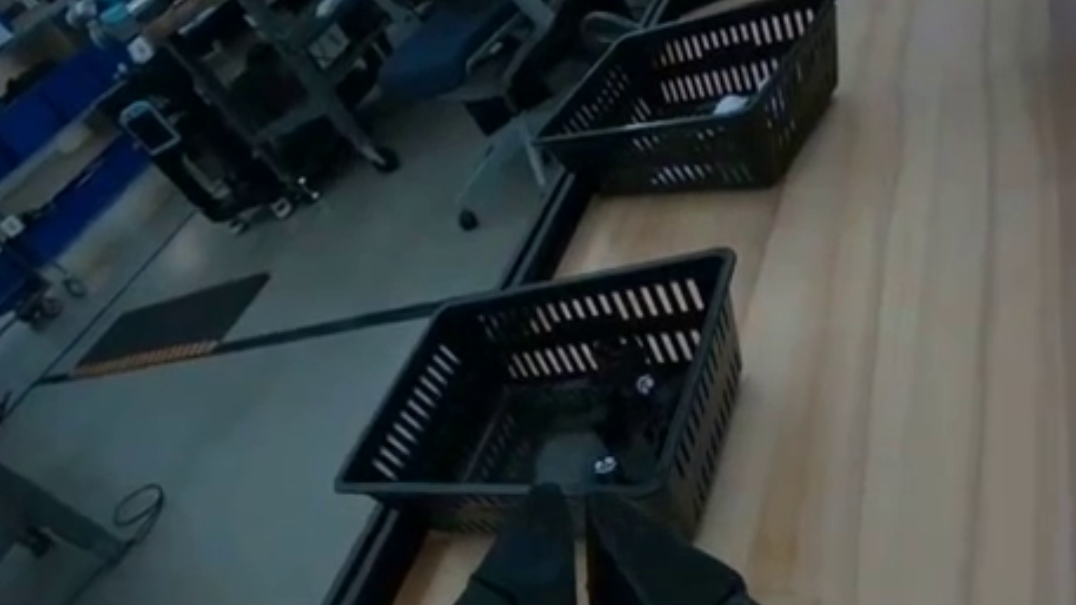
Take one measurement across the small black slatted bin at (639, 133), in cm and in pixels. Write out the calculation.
Physical size ≈ 16.6 cm
Edge pixels: (544, 150), (835, 74)
Size in the image = √((835 − 544)² + (150 − 74)²) = 301 px
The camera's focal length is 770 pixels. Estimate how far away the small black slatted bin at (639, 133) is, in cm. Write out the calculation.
Distance = focal length × physical size / size in the image = 770 × 16.6 / 301 = 42.5 cm
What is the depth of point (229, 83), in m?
3.56
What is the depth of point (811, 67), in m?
0.39
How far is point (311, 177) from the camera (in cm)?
380.1
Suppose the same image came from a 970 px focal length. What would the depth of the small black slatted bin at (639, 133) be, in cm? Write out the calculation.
Distance = focal length × physical size / size in the image = 970 × 16.6 / 301 = 53.5 cm
